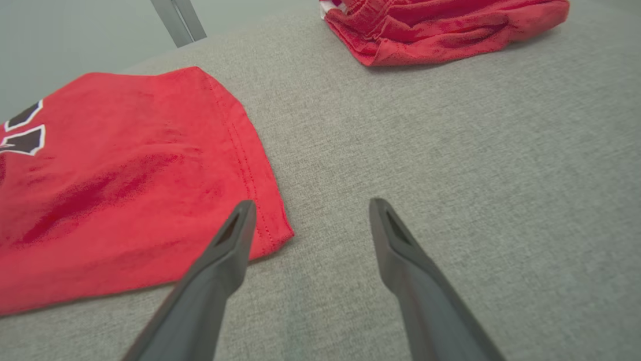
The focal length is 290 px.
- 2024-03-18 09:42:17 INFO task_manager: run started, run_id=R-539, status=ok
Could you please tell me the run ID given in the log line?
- The run ID is R-539.
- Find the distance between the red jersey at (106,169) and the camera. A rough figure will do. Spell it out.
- Fifteen centimetres.
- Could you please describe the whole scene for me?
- A wide grey surface with a fabric-like texture fills most of the view, with a fairly smooth red cloth on the left and a bunched-up red cloth near the top. Two dark gripper fingers reach in from the bottom edge. A pale background and part of a grey post can be seen at the upper left.
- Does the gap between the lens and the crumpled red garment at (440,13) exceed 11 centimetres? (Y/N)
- Y.
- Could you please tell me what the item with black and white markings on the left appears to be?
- It appears to be a piece of red fabric, possibly a garment, with black shapes outlined in white.
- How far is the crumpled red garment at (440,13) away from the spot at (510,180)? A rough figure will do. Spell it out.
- Fourteen centimetres.
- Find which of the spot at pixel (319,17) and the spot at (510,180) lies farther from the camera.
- The spot at pixel (319,17).
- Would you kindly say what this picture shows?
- The picture shows two pieces of red fabric on a grey surface, with the dark fingers of a gripper in the foreground.
